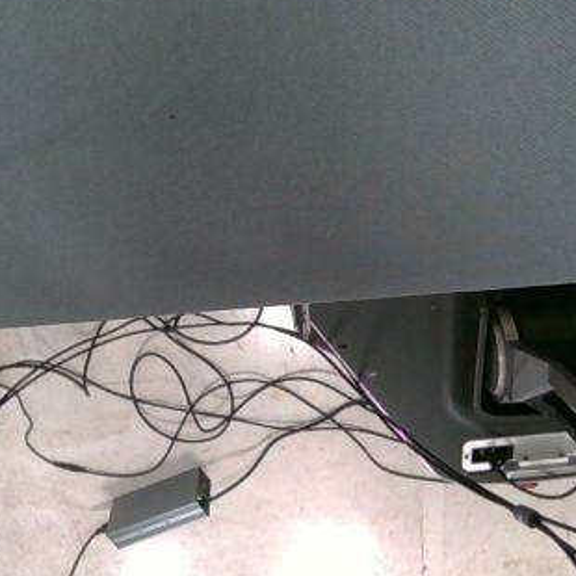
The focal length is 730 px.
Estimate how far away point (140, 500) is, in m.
1.52
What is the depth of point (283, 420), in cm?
145.0
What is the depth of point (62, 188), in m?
0.21
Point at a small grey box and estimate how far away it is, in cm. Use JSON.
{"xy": [158, 508], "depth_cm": 149.1}
